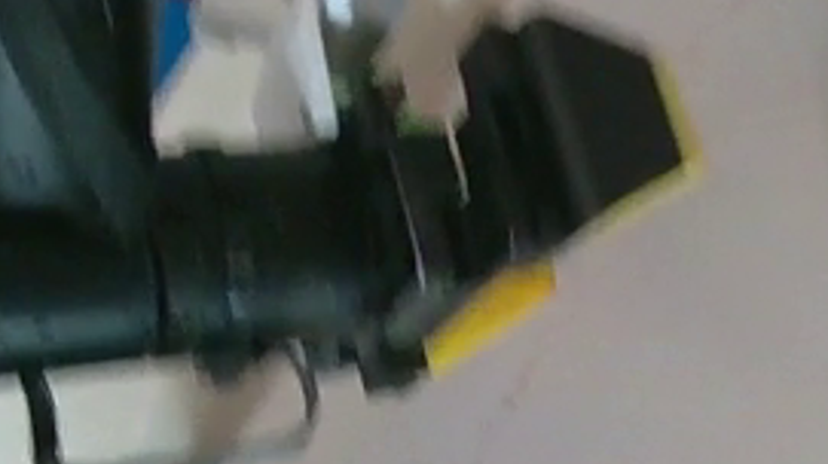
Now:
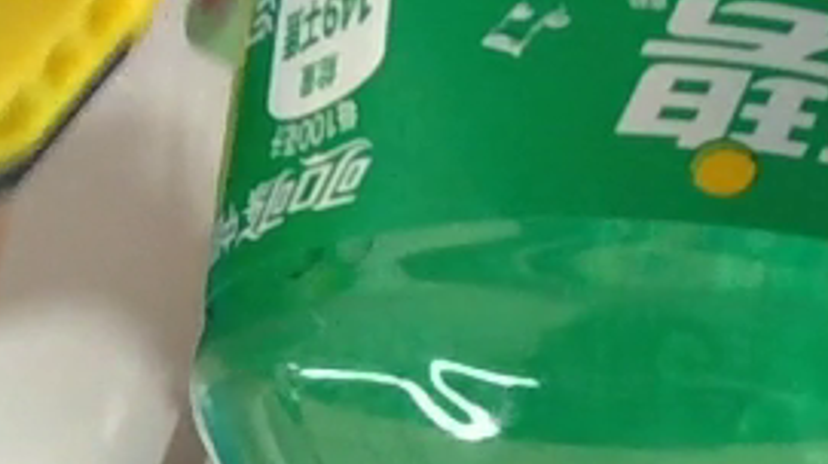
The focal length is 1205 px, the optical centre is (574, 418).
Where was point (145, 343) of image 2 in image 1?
[177, 370]
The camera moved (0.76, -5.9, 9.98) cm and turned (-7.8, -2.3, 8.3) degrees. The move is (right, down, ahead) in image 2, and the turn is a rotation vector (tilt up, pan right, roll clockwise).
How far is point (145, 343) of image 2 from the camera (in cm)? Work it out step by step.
Same point in image 1: (177, 370)
Lens distortion: small
With the camera's turn undone = (177, 370) rotated by (7.8, 2.3, -8.3) degrees = (211, 261)
Disparity in y = 261 - 343 = -82 px
Pixels from centre = 261 - 418 = -157 px
Depth = (focal length · move down - pixels from centre · move ahead) / disparity = (1205 · (-5.9) - (-157) · 9.98) / (-82) = (-7109.5 - (-1566.86)) / (-82) = -5542.64 / (-82) = 67.6 cm
